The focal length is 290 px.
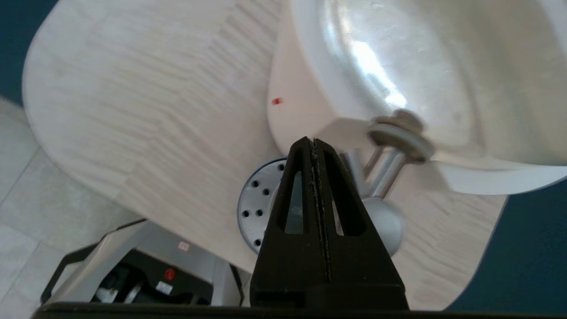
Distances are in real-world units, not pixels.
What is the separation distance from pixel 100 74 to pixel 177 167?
15.2cm

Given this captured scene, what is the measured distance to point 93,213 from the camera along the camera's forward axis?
1033mm

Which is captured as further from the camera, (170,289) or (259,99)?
(170,289)

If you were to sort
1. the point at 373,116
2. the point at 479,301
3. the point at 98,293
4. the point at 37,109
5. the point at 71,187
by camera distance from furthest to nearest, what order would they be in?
the point at 71,187 > the point at 98,293 > the point at 479,301 > the point at 37,109 > the point at 373,116

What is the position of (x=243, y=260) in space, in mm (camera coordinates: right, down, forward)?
(-50, 127, 359)

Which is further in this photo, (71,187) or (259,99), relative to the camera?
(71,187)

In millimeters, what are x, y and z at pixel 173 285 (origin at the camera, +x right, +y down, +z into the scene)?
(-317, 365, 825)

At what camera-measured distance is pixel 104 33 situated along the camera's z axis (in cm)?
36.2

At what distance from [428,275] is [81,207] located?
1132 mm

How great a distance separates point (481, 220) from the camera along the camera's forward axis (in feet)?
1.305

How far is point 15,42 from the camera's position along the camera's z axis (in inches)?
24.25

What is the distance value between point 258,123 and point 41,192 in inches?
42.28

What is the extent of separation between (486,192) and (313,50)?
115mm

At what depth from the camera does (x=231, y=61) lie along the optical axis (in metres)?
0.377

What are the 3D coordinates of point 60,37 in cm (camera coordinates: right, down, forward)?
(-27.8, -15.3, 35.5)

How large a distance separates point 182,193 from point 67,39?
0.790 ft

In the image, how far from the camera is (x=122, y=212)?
104.2 cm

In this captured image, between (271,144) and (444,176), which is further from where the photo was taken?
(271,144)

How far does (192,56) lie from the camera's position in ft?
1.220

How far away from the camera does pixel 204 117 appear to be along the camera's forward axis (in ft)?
1.205

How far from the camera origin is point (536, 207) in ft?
2.442

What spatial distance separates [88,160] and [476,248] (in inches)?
20.65

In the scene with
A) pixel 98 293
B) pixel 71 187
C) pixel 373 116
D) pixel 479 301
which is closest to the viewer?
pixel 373 116
